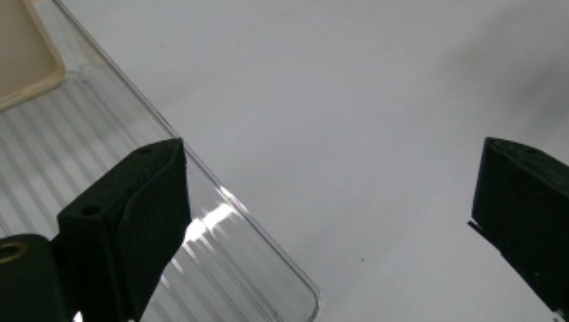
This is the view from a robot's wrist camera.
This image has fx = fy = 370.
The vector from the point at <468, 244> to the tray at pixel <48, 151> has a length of 11.2 inches.
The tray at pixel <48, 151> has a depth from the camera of 9.9 inches.
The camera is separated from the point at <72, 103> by 10.8 inches.
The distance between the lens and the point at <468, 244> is 9.5 inches.
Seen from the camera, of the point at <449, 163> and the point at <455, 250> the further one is the point at <449, 163>.
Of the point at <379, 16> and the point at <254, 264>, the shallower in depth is the point at <254, 264>.
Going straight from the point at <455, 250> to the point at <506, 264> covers 1.4 inches.
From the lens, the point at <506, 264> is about 9.3 inches away.
